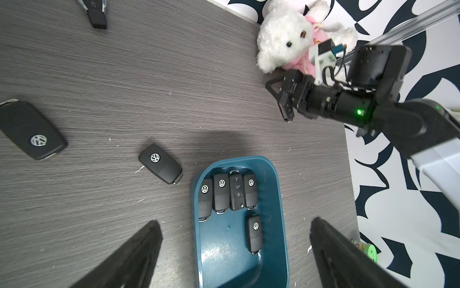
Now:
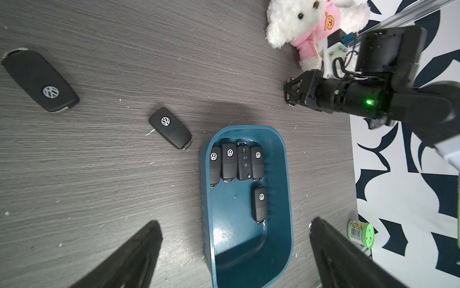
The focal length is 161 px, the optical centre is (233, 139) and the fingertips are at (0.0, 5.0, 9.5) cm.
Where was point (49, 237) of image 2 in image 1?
out of view
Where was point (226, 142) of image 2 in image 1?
[217, 172]
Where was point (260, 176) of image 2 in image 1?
[254, 204]
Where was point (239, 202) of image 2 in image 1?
[232, 232]
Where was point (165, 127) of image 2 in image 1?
[155, 163]
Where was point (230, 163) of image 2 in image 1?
[222, 194]
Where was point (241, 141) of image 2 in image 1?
[234, 169]
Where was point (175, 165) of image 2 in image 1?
[165, 200]
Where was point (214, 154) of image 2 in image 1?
[205, 186]
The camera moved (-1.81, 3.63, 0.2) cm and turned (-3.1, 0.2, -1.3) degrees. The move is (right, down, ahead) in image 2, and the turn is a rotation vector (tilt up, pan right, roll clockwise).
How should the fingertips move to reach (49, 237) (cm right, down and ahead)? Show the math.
In image 1: out of view, so can't triangulate
Estimated depth: about 18.3 cm
Right of the camera: about -21.0 cm
Down from the camera: about 10.5 cm
From the fingertips = (right, down, depth) - fingertips = (-21.0, 10.5, 18.3) - (0.0, 5.0, 9.5) = (-21.0, 5.5, 8.8) cm
Between the fingers? no
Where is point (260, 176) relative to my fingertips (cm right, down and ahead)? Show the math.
In image 1: (254, 204)
Lens distortion: small
With the camera's turn undone = (254, 204) rotated by (3.1, -0.2, 1.3) degrees = (252, 194)
Disparity in y = 194 - 176 = 18 px
Pixels from centre = 194 - 139 = 55 px
Depth = (focal length * move down - pixels from centre * move ahead) / disparity = (161 * 3.63 - 55 * 0.2) / 18 = (584.43 - 11) / 18 = 573.43 / 18 = 31.9 cm
Right of the camera: about 5.4 cm
Down from the camera: about 6.8 cm
From the fingertips = (right, down, depth) - fingertips = (5.4, 6.8, 31.9) - (0.0, 5.0, 9.5) = (5.4, 1.8, 22.4) cm
Between the fingers? no
